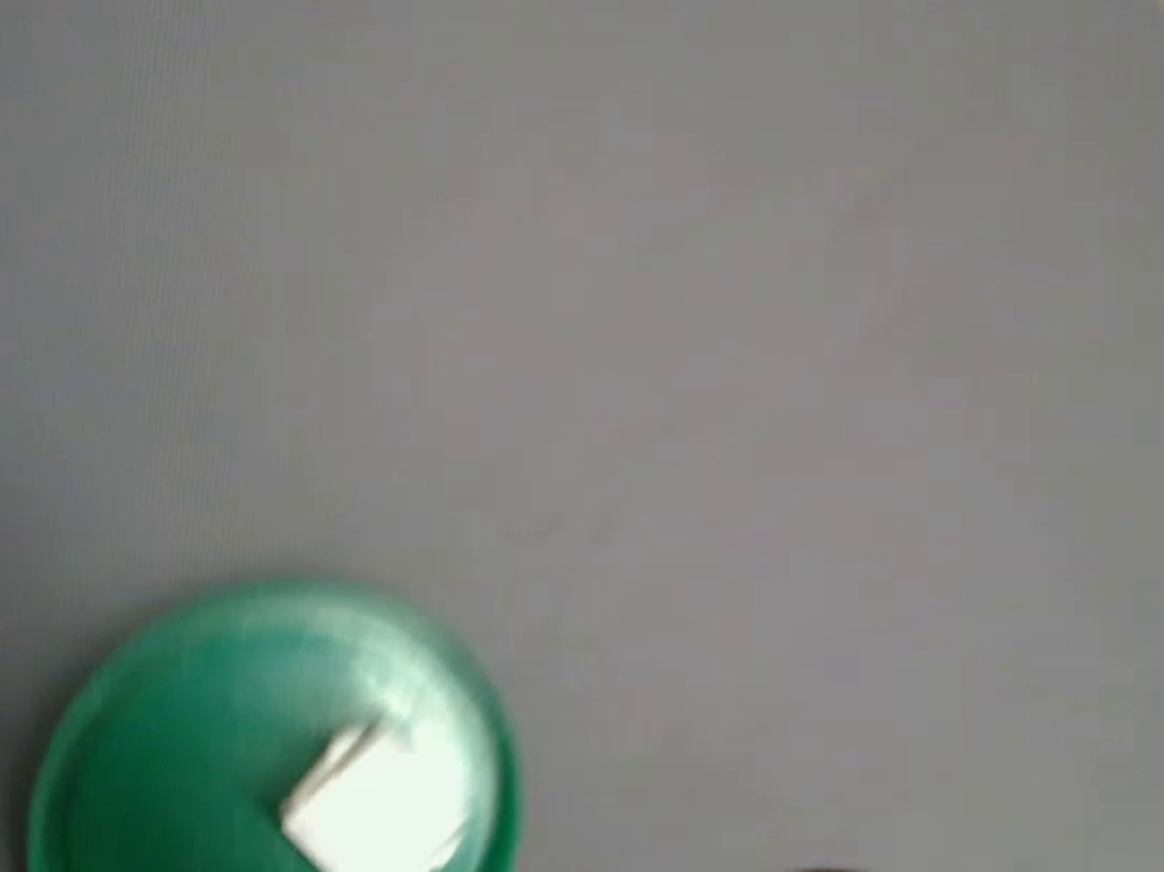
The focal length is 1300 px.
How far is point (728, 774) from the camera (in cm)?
28.6
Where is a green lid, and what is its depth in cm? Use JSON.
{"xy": [155, 825], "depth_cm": 24.4}
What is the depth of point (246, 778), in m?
0.249
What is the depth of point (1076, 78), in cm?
29.7
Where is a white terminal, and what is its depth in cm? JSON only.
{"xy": [375, 817], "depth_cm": 25.7}
